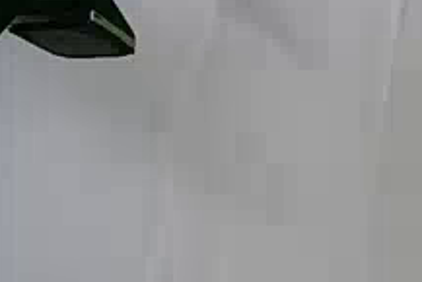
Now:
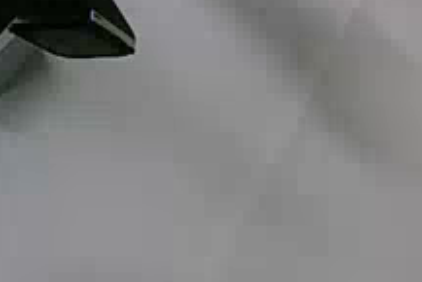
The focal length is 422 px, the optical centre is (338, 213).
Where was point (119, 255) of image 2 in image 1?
[84, 143]
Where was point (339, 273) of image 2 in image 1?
[280, 148]
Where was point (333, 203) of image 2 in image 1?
[264, 86]
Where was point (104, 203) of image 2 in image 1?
[56, 95]
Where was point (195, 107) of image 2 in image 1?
[120, 0]
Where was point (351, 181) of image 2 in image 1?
[276, 66]
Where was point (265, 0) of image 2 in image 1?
out of view
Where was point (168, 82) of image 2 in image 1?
out of view
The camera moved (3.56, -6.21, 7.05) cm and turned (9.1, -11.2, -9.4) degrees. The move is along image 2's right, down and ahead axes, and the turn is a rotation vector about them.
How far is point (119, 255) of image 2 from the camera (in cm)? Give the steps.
In image 1: (84, 143)
Lens distortion: small
Corrected for the turn = (84, 143) rotated by (-9.1, 11.2, 9.4) degrees = (197, 184)
Disparity in x = 197 - 119 = 78 px
Pixels from centre = 197 - 338 = -141 px
Depth = (focal length × move right - pixels from centre × move ahead) / disparity = (422 × 3.56 - (-141) × 7.05) / 78 = (1502.32 - (-994.05)) / 78 = 2496.37 / 78 = 32.0 cm
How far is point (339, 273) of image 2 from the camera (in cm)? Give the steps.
In image 1: (280, 148)
Lens distortion: small
Corrected for the turn = (280, 148) rotated by (-9.1, 11.2, 9.4) degrees = (369, 214)
Disparity in y = 214 - 273 = -59 px
Pixels from centre = 214 - 213 = 1 px
Depth = (focal length × move down - pixels from centre × move ahead) / disparity = (422 × (-6.21) - 1 × 7.05) / (-59) = (-2620.62 - 7.05) / (-59) = -2627.67 / (-59) = 44.5 cm
